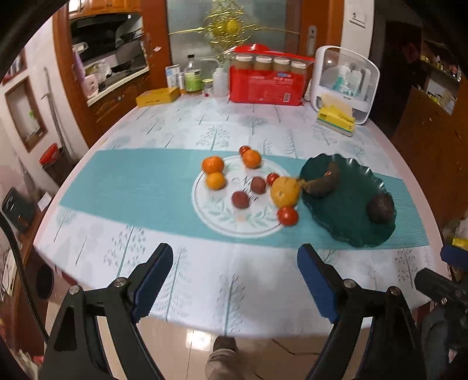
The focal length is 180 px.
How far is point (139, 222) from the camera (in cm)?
29.7
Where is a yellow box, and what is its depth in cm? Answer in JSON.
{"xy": [158, 96], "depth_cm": 63.4}
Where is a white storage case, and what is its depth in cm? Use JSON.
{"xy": [345, 85], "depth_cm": 49.0}
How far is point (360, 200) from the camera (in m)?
0.31
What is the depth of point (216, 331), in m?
0.19
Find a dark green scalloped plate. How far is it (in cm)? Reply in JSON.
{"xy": [345, 228], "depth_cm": 27.6}
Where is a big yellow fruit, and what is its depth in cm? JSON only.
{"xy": [285, 191], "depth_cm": 28.5}
